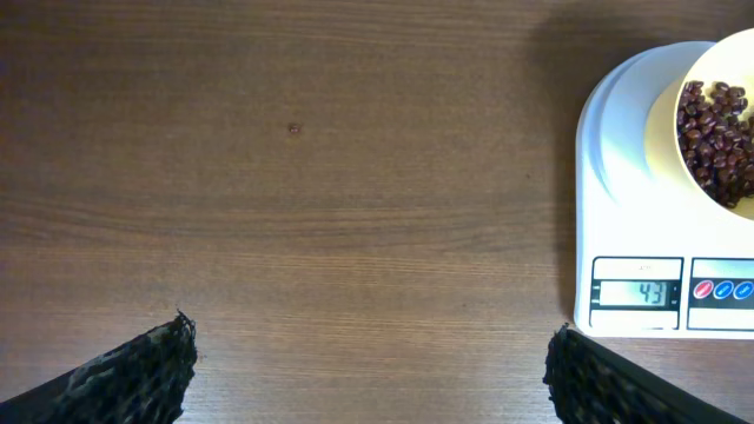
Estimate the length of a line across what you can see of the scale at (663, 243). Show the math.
Actual size ≈ 21.8 cm
Edge pixels: (664, 46), (664, 337)
Apparent size = 337 - 46 = 291 px
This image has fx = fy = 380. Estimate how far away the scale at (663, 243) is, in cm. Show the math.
Distance from the camera = focal length · actual size / apparent size = 380 · 21.8 / 291 = 28.5 cm
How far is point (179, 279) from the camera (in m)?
0.31
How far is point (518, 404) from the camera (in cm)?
30.2
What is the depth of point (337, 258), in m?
0.31
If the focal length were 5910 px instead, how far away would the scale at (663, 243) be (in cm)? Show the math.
Distance from the camera = focal length · actual size / apparent size = 5910 · 21.8 / 291 = 442.7 cm
